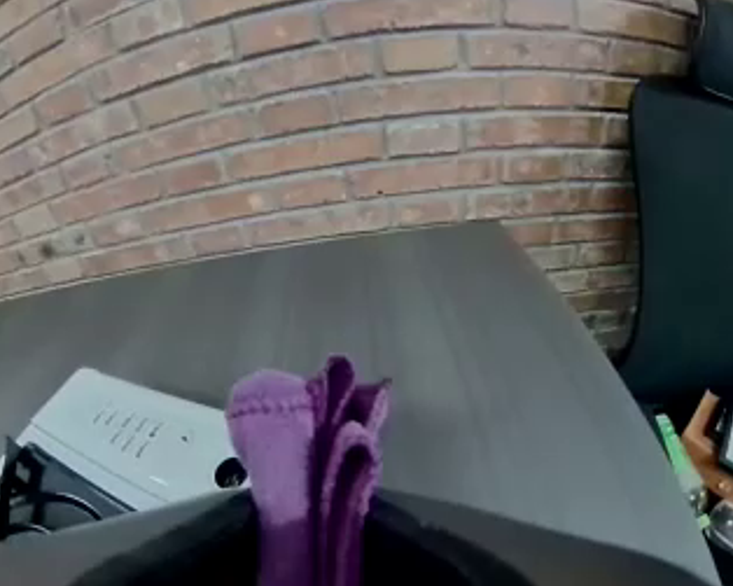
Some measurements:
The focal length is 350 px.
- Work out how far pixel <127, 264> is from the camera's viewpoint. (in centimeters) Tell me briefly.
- Pixel <127, 264> appears at a camera distance of 59.0 centimeters.
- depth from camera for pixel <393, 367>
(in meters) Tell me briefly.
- Along the camera's viewing axis, pixel <393, 367> is 0.368 meters out.
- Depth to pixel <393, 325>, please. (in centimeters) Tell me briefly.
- The camera is separated from pixel <393, 325> by 41.8 centimeters.
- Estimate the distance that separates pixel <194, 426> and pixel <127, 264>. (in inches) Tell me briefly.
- The distance from pixel <194, 426> to pixel <127, 264> is 20.7 inches.
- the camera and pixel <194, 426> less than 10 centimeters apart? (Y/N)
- N
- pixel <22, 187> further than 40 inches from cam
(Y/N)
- N
